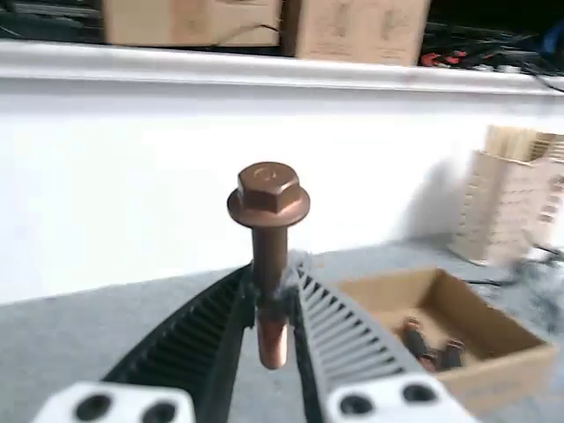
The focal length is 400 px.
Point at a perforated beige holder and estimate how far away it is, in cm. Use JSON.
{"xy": [515, 182], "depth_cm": 58.3}
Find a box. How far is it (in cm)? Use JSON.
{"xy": [508, 361], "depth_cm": 33.7}
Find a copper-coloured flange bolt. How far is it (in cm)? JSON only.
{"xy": [269, 202], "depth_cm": 10.9}
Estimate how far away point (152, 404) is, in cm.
7.3
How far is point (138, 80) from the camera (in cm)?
43.2
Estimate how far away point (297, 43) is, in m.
0.494
